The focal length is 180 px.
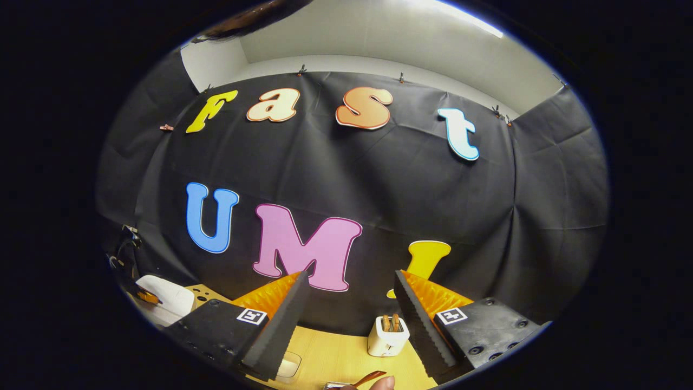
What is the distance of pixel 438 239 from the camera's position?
515 mm

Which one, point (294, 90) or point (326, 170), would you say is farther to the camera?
point (294, 90)

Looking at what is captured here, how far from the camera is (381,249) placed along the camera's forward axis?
1.749 feet

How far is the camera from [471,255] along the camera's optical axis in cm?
50.3

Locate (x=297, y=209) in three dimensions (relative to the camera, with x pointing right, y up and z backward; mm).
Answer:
(-160, -34, -536)

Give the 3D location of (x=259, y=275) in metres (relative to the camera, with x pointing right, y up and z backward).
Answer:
(-0.339, -0.329, -0.541)

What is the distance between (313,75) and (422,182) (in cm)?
75.1

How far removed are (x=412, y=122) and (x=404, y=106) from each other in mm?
96

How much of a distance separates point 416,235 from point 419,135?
0.392 m

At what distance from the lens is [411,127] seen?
0.544 metres

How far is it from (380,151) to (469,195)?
1.206 feet

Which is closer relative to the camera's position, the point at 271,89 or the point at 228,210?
the point at 228,210

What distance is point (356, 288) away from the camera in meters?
0.543

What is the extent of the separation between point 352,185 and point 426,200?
0.247 metres

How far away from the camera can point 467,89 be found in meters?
0.603

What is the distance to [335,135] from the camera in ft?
1.836

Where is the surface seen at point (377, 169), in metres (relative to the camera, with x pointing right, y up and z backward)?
(0.093, 0.111, -0.536)

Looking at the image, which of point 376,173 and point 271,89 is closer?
point 376,173

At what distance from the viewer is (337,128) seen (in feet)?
1.842

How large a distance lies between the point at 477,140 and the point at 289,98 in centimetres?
81.8

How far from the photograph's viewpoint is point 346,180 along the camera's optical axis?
0.543 metres
